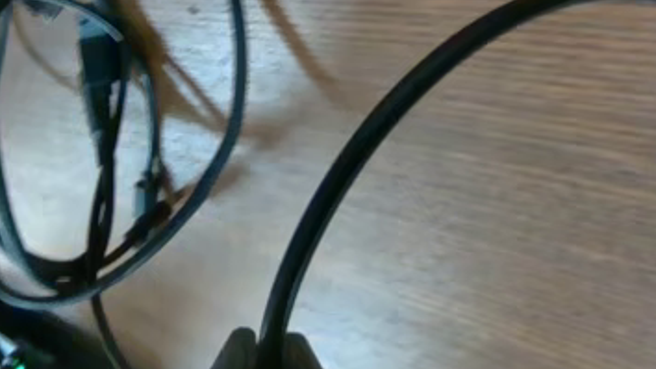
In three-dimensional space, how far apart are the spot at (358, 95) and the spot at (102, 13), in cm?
Close to 9.9 centimetres.
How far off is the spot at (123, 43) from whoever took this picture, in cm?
Roughly 20.2 centimetres.
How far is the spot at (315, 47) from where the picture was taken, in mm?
That's 163 millimetres.
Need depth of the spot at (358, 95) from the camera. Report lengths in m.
Depth: 0.164 metres.
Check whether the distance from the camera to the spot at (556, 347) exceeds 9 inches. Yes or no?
no
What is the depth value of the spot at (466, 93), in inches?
Close to 5.8 inches.
